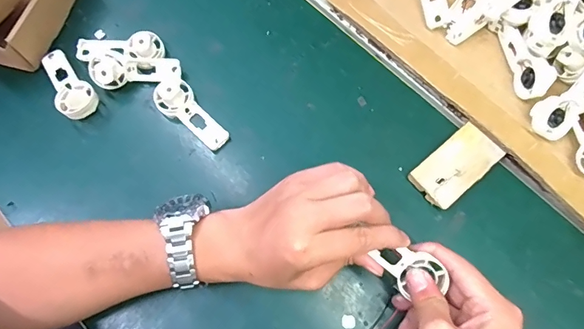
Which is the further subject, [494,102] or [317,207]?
[494,102]

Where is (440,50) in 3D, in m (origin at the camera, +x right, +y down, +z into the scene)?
(0.159, -0.122, 0.448)

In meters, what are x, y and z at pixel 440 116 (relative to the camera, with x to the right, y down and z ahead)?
(0.155, -0.050, 0.437)

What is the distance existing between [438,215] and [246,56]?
0.27 m

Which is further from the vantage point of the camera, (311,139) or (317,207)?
(311,139)

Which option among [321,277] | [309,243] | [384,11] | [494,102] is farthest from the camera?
[384,11]

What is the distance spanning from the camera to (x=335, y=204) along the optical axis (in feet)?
1.00

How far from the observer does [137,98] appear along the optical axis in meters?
0.47

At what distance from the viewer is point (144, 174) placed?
1.424ft

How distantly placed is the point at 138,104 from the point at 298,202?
247 millimetres

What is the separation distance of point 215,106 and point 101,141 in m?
0.13

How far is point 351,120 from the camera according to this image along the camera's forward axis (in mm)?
444

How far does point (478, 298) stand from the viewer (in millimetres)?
307

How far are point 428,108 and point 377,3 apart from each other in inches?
5.47

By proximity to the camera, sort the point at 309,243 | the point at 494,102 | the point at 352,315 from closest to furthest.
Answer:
the point at 309,243 → the point at 352,315 → the point at 494,102

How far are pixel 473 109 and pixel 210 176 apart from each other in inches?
10.81

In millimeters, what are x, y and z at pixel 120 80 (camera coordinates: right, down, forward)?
(-185, -91, 452)

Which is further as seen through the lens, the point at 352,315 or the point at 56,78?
the point at 56,78

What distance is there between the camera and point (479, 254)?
40.2 centimetres

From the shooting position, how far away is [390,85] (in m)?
0.46

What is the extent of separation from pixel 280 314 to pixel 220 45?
299 mm

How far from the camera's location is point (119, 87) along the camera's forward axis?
1.504 ft

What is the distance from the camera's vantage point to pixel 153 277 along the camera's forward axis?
35.1cm
